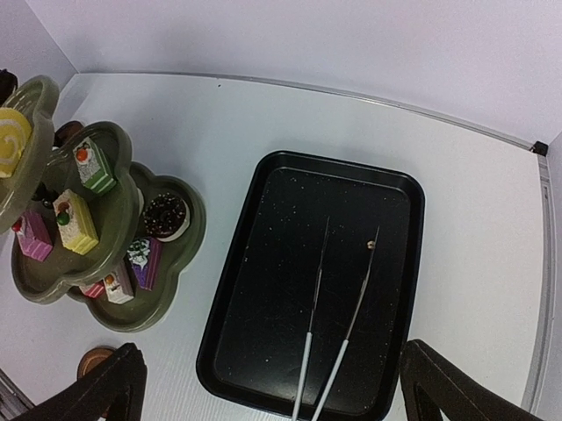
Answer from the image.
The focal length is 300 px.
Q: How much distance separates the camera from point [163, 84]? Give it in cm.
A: 56.0 cm
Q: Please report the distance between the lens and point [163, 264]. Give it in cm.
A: 40.4 cm
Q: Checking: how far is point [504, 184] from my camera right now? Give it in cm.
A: 39.2 cm
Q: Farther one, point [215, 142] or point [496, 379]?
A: Point [215, 142]
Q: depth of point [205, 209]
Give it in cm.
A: 43.6 cm
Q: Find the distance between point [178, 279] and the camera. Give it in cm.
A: 40.0 cm
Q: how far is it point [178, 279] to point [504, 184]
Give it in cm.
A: 52.5 cm
